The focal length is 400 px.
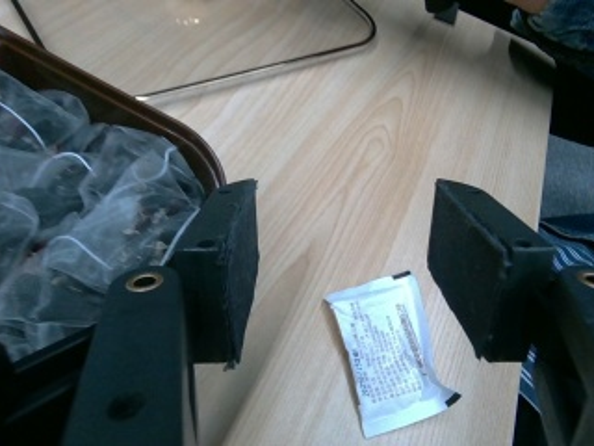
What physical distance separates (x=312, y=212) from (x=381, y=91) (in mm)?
130

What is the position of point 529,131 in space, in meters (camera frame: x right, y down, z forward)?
(0.184, -0.072, 0.307)

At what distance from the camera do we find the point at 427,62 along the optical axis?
0.334m

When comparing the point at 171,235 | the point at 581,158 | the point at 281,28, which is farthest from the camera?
the point at 581,158

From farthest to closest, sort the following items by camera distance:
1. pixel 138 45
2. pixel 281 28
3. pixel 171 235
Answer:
pixel 281 28 → pixel 138 45 → pixel 171 235

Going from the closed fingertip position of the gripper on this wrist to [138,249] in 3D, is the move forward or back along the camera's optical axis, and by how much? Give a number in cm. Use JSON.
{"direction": "forward", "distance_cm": 3.3}

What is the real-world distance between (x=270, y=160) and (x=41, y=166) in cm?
12.1

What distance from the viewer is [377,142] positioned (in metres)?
0.268

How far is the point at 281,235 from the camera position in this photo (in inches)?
8.48

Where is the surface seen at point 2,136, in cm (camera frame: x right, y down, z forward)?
(-10.8, -3.2, 15.3)

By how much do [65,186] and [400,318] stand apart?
155 mm

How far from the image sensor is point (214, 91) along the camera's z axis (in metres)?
0.267

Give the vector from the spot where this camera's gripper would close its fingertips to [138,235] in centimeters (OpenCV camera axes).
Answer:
(-6.5, 0.9, 3.5)

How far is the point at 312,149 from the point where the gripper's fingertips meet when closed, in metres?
0.153

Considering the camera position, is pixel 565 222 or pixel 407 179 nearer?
pixel 407 179

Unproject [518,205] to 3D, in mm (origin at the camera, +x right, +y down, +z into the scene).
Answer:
(147, -12, 258)

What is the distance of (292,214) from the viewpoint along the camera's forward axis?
224mm

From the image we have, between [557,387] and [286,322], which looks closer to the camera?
[557,387]

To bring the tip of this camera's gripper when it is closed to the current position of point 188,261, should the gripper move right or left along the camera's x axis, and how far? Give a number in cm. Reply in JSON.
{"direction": "left", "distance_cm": 3.1}

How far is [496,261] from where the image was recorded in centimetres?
7.6

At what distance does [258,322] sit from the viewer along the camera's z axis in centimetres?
18.7

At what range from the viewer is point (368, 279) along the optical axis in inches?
8.24

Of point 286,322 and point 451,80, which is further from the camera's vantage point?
point 451,80

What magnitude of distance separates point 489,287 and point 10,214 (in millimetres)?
144

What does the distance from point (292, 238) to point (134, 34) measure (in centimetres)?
19.1

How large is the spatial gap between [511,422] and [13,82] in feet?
0.855

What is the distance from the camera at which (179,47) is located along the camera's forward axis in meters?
0.286
